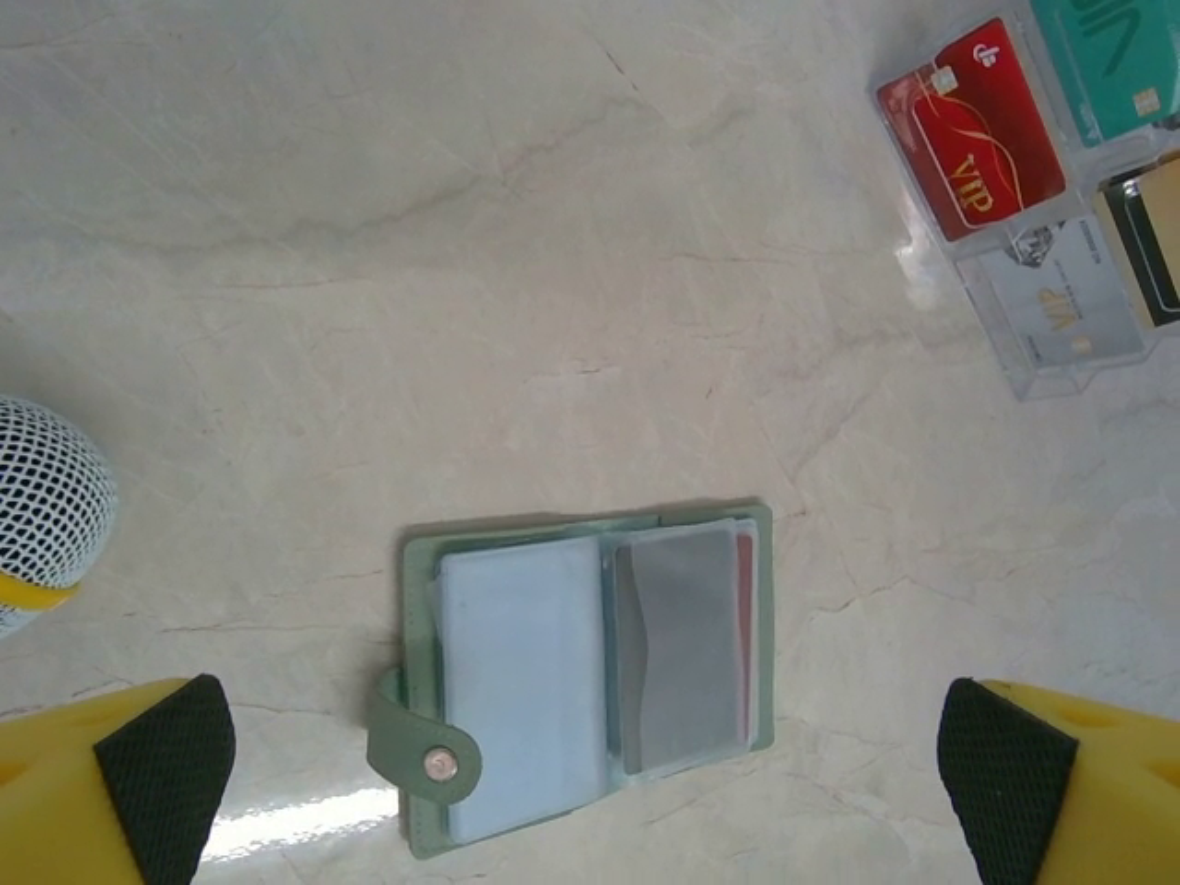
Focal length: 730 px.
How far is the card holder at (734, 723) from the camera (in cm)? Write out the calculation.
Physical span ≈ 10.1 cm
Opposite edges: (559, 524), (586, 801)
Span in pixels = √((586 - 559)² + (801 - 524)²) = 278 px
Distance = focal length × physical span / span in pixels = 730 × 10.1 / 278 = 26.5 cm
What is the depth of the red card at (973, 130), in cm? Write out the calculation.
Physical span ≈ 8.4 cm
Opposite edges: (937, 55), (1014, 212)
Span in pixels = √((1014 - 937)² + (212 - 55)²) = 175 px
Distance = focal length × physical span / span in pixels = 730 × 8.4 / 175 = 35.0 cm
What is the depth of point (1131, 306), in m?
0.361
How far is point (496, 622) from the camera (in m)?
0.238
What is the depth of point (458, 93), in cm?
23.8
